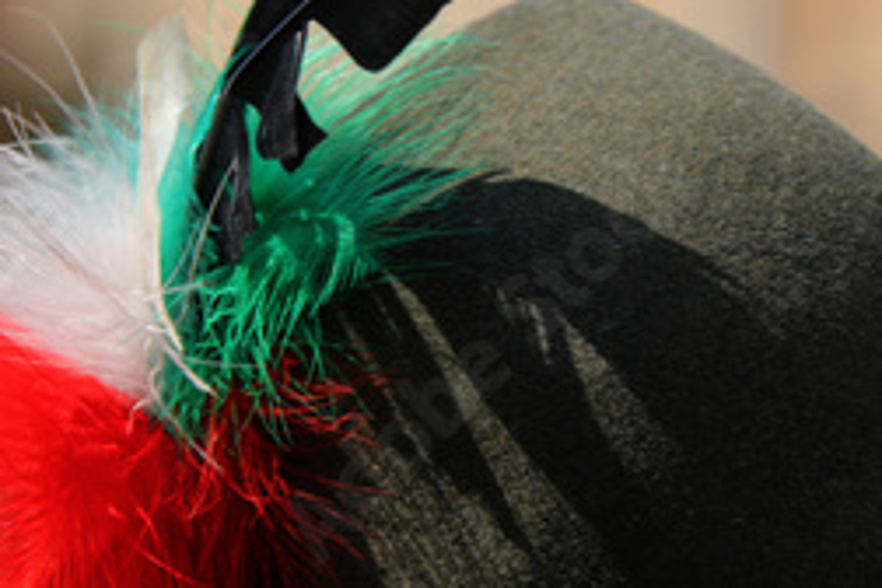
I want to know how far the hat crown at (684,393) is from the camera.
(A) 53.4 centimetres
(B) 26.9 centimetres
(A) 53.4 centimetres
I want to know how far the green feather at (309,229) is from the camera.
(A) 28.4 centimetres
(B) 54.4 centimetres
(B) 54.4 centimetres
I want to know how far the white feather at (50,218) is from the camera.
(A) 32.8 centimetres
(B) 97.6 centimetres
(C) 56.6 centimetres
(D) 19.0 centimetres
(C) 56.6 centimetres
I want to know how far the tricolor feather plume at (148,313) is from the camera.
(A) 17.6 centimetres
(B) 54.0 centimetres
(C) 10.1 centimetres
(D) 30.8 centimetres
(B) 54.0 centimetres
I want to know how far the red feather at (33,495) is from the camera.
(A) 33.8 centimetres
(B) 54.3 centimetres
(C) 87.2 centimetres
(B) 54.3 centimetres
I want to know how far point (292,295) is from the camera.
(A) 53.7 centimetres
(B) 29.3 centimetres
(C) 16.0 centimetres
(A) 53.7 centimetres
